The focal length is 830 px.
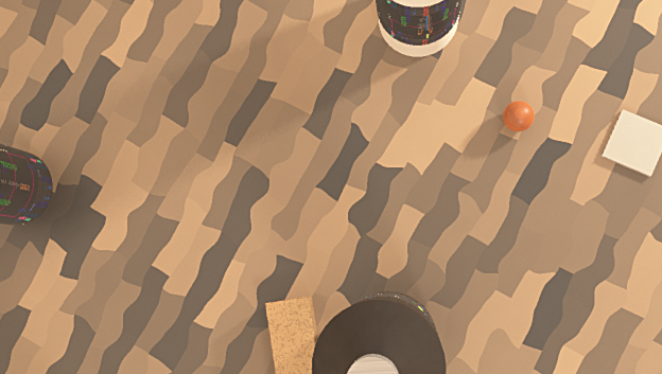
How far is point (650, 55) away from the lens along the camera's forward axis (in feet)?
2.53

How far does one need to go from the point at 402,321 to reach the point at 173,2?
45.1 centimetres

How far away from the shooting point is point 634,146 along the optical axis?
0.76m

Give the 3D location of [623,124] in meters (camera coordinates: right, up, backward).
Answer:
(0.268, 0.057, -0.763)

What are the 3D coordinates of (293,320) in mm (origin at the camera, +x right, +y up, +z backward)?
(-34, -122, -756)

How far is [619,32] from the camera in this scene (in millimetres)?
777

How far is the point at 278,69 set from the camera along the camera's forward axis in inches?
31.77

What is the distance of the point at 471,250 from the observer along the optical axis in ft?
2.53

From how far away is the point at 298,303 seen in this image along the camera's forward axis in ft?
2.48

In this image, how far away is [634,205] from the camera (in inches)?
29.91

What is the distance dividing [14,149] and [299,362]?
331 mm

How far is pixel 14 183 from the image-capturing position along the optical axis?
73.7 centimetres

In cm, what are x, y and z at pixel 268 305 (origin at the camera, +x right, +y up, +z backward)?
(-5.7, -10.9, -76.0)

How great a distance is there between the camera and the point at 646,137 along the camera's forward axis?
0.76 meters

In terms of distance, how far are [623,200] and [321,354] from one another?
1.213 feet
